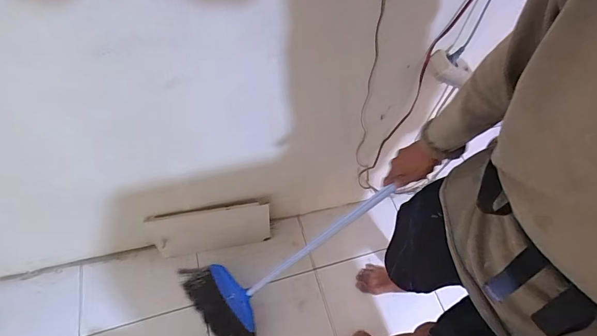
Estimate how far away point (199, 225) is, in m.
1.174
